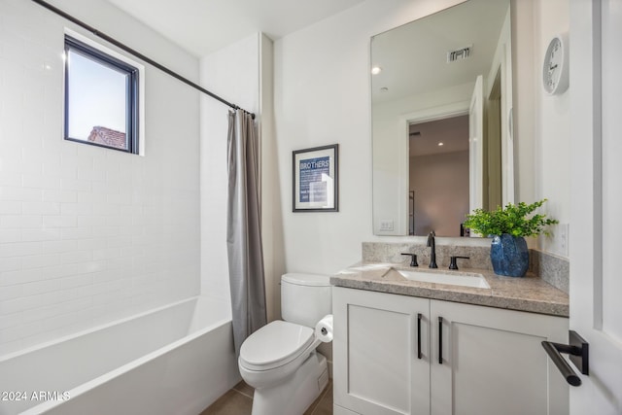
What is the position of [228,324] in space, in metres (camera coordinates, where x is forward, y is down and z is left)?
(1.88, 0.83, 0.59)

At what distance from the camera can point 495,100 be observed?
1497mm

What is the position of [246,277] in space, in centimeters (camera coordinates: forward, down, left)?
(191, 51, 47)

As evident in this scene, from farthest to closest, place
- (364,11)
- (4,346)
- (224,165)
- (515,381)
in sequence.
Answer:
(224,165), (364,11), (4,346), (515,381)

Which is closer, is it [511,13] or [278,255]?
[511,13]

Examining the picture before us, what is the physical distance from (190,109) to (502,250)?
2611 millimetres

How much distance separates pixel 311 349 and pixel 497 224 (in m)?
1.24

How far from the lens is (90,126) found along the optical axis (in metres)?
1.90

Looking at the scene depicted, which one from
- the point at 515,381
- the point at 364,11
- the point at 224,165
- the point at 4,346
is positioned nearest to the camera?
the point at 515,381

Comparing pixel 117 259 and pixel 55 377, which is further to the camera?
pixel 117 259

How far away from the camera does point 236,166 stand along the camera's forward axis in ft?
6.59

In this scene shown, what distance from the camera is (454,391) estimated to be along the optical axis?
3.45 ft

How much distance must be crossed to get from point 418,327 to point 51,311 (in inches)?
82.8

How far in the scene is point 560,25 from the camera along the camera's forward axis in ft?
3.72

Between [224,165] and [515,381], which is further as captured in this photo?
[224,165]

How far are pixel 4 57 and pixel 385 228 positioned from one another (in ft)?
7.94

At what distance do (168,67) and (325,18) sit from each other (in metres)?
1.38

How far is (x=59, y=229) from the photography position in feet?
5.44

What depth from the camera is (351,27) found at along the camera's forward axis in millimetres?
1913

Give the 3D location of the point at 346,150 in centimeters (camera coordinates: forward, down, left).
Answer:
(192, -42, -26)

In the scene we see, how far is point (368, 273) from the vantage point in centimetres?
138

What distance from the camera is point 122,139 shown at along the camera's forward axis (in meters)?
2.08

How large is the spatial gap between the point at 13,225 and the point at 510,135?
2.82 m
